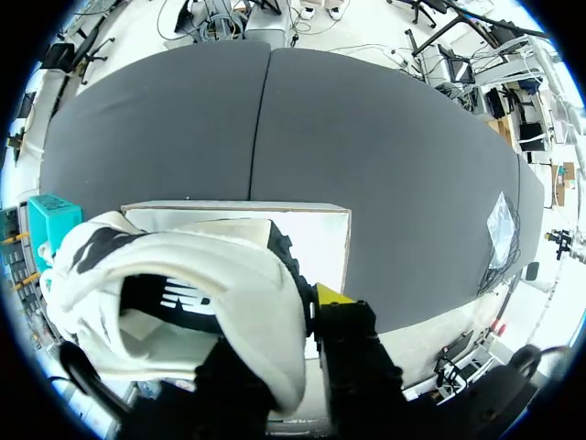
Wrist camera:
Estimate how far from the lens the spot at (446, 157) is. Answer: roughly 0.376 metres
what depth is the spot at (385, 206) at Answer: roughly 0.377 metres
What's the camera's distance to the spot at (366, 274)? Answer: roughly 0.398 metres
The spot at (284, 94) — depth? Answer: roughly 0.324 metres
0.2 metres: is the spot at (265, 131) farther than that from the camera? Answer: yes
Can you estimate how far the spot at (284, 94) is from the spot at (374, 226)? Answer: roughly 0.323 metres
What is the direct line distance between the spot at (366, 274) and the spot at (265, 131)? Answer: roughly 0.365 metres
